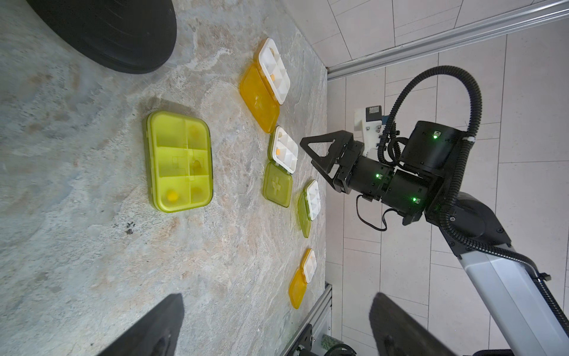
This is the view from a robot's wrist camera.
From the hand camera's perspective, the closed lime pillbox near [180, 162] is offset from the gripper centerline by 0.7 in up.
The gripper's remaining advance to be level with the closed lime pillbox near [180, 162] is 5.1 in.
The sideways correction needed to align the end effector with the closed lime pillbox near [180, 162] is 3.9 in left.
